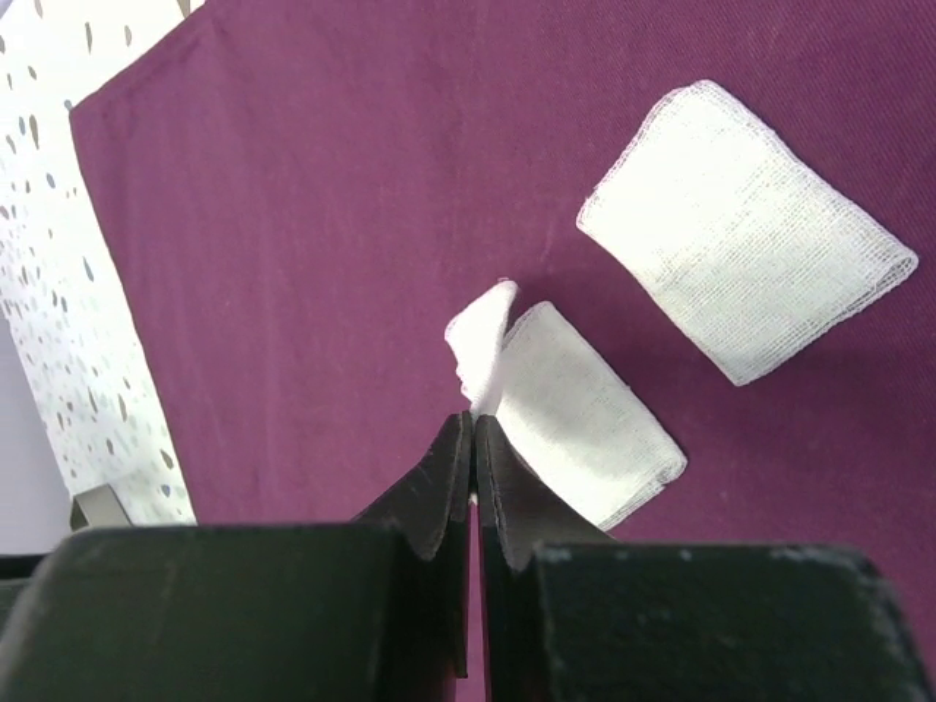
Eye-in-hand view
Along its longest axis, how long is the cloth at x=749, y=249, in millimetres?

Roughly 68 millimetres.

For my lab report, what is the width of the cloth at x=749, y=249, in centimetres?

Roughly 5 centimetres.

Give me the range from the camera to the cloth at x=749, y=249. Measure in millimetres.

Roughly 142 millimetres.

